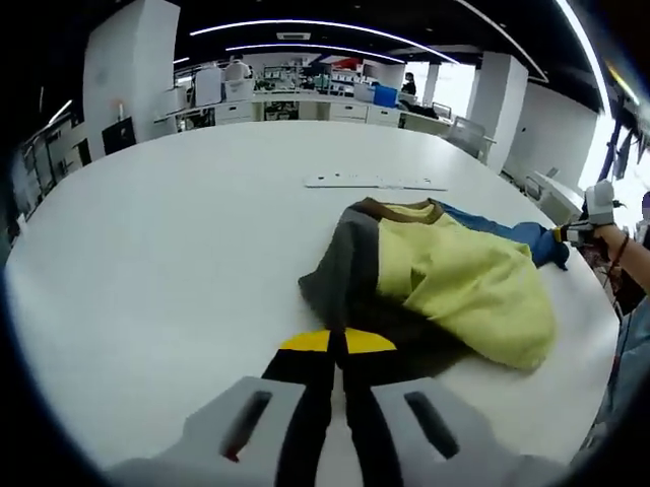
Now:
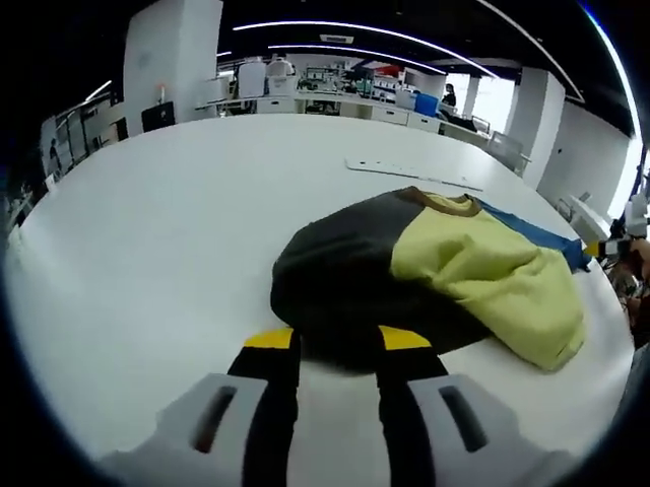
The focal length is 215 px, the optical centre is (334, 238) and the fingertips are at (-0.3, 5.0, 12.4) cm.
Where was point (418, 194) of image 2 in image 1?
[377, 206]
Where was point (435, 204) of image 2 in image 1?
[394, 214]
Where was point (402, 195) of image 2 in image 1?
[362, 209]
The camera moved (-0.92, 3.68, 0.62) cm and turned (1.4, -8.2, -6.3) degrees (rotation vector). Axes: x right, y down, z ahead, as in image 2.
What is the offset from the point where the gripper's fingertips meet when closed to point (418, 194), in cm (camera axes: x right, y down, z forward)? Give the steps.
In image 1: (377, 206)
Lens distortion: too large to triangulate
Depth by eye ≈ 27.8 cm
Right of the camera ≈ 11.7 cm
Down from the camera ≈ -6.1 cm
From the fingertips = (right, down, depth) − fingertips = (11.7, -6.1, 27.8) − (-0.3, 5.0, 12.4) = (12.0, -11.1, 15.4) cm
Would the fingertips close on that exact spot? no
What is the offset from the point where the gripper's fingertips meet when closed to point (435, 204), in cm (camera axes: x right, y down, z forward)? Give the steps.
In image 1: (394, 214)
Lens distortion: too large to triangulate
Depth by eye ≈ 26.7 cm
Right of the camera ≈ 13.7 cm
Down from the camera ≈ -4.6 cm
From the fingertips = (right, down, depth) − fingertips = (13.7, -4.6, 26.7) − (-0.3, 5.0, 12.4) = (14.0, -9.6, 14.3) cm
Would the fingertips close on that exact spot? no
